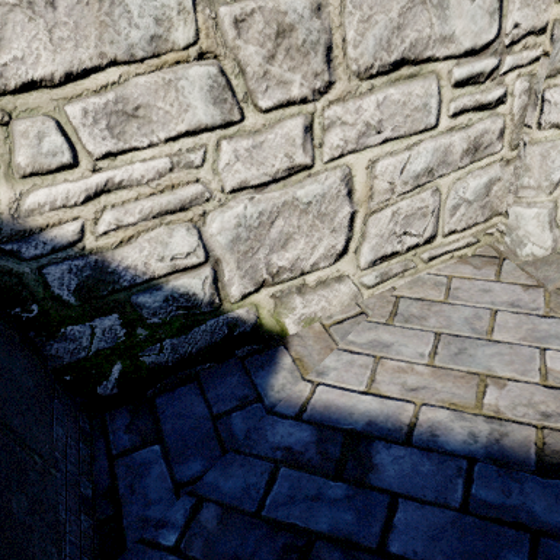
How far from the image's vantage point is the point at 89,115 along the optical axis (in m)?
1.98

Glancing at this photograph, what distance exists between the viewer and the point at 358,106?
7.69 feet

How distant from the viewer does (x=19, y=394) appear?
194 centimetres

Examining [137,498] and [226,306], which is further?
[226,306]

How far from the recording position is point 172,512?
2176 mm

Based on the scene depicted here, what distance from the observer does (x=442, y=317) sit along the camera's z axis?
278cm

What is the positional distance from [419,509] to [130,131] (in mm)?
2018

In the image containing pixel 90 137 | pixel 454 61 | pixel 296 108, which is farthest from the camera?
pixel 454 61

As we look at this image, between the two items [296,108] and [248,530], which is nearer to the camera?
[248,530]

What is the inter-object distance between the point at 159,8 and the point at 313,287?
1528mm

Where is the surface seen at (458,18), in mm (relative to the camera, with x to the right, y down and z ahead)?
(862, -1218, 2290)

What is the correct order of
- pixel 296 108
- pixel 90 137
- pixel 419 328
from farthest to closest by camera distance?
pixel 419 328
pixel 296 108
pixel 90 137

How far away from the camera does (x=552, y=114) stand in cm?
259

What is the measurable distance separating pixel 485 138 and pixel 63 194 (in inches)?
87.4

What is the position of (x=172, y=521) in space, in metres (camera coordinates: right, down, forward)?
(-0.50, 1.15, 2.14)

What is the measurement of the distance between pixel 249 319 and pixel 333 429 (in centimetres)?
84

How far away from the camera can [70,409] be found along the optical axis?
2.53m

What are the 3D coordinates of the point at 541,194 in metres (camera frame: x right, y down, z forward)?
(1.65, -0.53, 2.82)

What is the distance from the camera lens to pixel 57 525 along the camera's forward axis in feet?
5.51

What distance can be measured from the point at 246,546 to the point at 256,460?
41 cm

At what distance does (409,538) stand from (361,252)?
5.33ft

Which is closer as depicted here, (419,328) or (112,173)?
(112,173)

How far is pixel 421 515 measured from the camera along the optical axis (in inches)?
74.7
